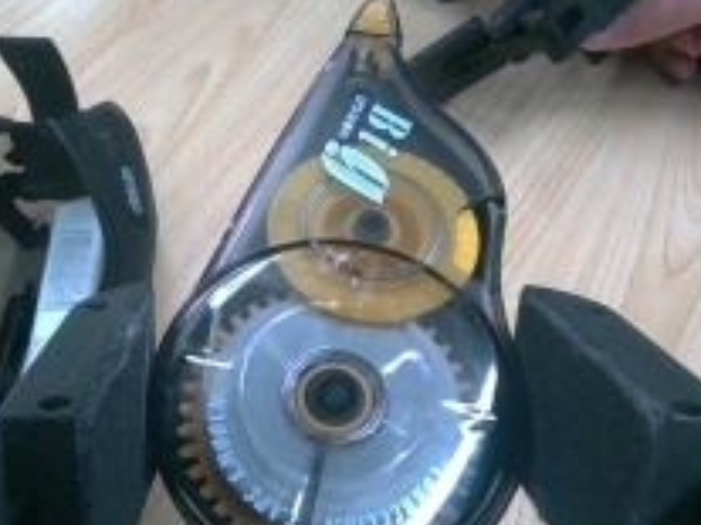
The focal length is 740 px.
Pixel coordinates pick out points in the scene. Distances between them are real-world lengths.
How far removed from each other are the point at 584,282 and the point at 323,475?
20.9 cm

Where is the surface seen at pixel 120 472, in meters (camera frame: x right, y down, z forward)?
(-0.026, 0.024, 0.079)

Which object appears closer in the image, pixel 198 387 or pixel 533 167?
pixel 198 387

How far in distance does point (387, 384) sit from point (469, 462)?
0.014m

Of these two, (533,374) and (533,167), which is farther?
(533,167)

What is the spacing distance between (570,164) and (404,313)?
24.0 cm

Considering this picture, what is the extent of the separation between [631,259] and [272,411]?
0.225 meters

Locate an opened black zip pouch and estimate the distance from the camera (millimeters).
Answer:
(59, 232), 259 millimeters

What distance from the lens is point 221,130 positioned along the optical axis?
32.6cm

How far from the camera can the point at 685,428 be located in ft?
0.242

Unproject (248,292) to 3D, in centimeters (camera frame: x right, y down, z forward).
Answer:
(-1.3, 0.4, 9.5)

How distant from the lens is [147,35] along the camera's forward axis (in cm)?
37.1

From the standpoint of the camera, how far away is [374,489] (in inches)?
3.45

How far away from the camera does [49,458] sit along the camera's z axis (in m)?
0.068

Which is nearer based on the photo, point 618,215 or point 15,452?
point 15,452

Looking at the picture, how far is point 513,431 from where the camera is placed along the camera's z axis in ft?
0.308

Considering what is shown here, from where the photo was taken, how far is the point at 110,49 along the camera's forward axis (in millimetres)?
364

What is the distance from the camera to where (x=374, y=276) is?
0.317 feet
